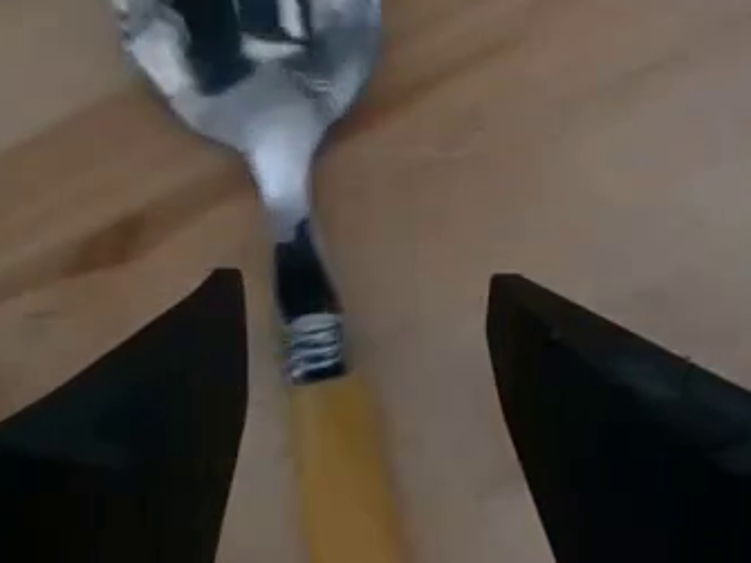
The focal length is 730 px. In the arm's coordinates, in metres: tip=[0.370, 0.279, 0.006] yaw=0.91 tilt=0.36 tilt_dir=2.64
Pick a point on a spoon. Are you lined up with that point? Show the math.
Spoon: pixel (263, 43)
Where the gripper would land: (382, 313)
Gap right in the picture: about -0.016 m
Gap up in the picture: about 0.039 m
Picture right, in the arm's axes = (cos(yaw), sin(yaw)) = (cos(0.91), sin(0.91)) = (0.614, 0.790)
Picture up, in the arm's axes = (-sin(yaw), cos(yaw)) = (-0.790, 0.614)
Move = gap right * picture right + gap up * picture up = -0.016 * (0.614, 0.790) + 0.039 * (-0.790, 0.614) = (-0.041, 0.011) m
Target = tip + move = (0.370, 0.279) + (-0.041, 0.011) = (0.329, 0.290) m
Length of the move = sqrt((-0.041)^2 + 0.011^2) = 0.042 m
Lined up (within 0.02 m)? 0.042 >= 0.02, so no
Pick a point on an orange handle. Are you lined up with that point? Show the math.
Orange handle: pixel (344, 472)
Where the gripper would land: (382, 313)
Gap right in the picture: about -0.006 m
Gap up in the picture: about -0.024 m
Picture right, in the arm's axes = (cos(yaw), sin(yaw)) = (cos(0.91), sin(0.91)) = (0.614, 0.790)
Picture up, in the arm's axes = (-sin(yaw), cos(yaw)) = (-0.790, 0.614)
Move = gap right * picture right + gap up * picture up = -0.006 * (0.614, 0.790) + (-0.024) * (-0.790, 0.614) = (0.015, -0.019) m
Target = tip + move = (0.370, 0.279) + (0.015, -0.019) = (0.385, 0.260) m
Length of the move = sqrt(0.015^2 + (-0.019)^2) = 0.024 m
Lined up (within 0.02 m)? 0.024 >= 0.02, so no
